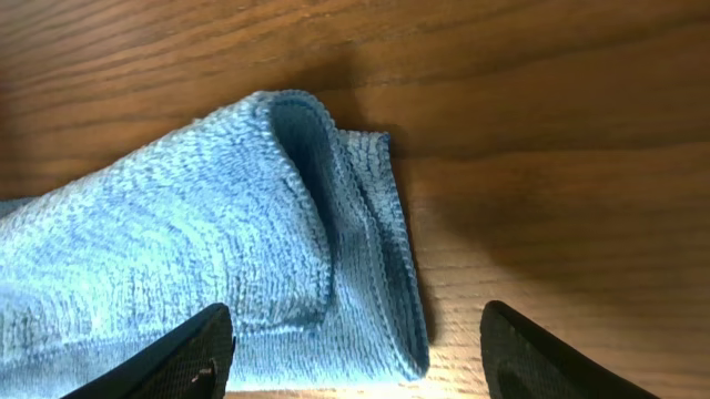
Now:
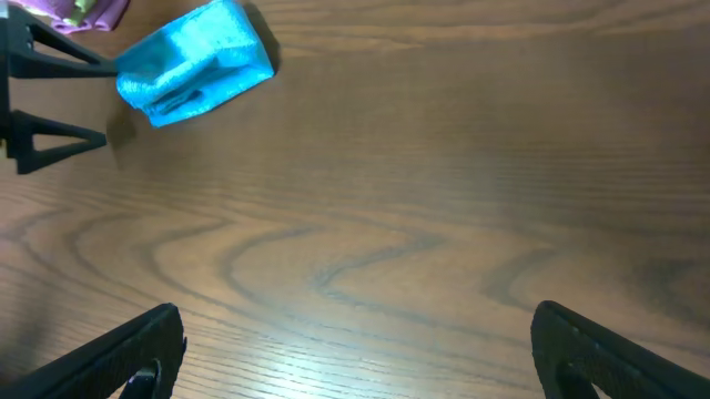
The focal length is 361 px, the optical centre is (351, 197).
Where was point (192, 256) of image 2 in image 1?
out of view
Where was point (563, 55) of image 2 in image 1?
out of view
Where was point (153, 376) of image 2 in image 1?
on the gripper
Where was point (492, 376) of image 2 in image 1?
out of view
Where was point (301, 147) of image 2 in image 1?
out of view
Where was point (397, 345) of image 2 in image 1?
out of view
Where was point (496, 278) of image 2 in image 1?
out of view
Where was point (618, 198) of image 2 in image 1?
out of view
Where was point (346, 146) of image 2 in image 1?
out of view
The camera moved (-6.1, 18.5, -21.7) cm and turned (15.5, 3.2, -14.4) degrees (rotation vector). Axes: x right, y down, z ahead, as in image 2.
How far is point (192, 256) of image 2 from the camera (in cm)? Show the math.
Same point in image 1: out of view, so can't triangulate
Estimated depth ≈ 34.5 cm
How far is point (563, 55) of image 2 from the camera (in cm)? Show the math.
Same point in image 1: out of view, so can't triangulate
Estimated depth ≈ 29.2 cm
